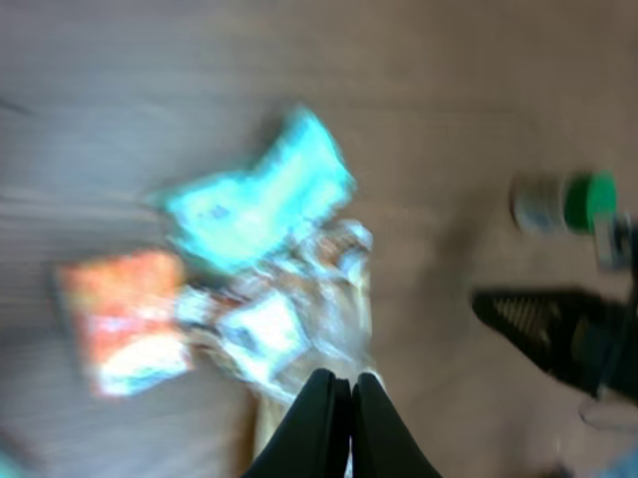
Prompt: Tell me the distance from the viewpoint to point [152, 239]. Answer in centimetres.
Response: 26.7 cm

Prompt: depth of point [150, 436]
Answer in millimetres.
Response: 277 mm

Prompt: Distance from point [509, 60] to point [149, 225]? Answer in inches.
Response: 15.6 in

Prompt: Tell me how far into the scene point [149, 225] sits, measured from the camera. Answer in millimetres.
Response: 265 mm

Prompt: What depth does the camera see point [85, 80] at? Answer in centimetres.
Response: 24.1 cm

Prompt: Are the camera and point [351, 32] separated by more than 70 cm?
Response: nope

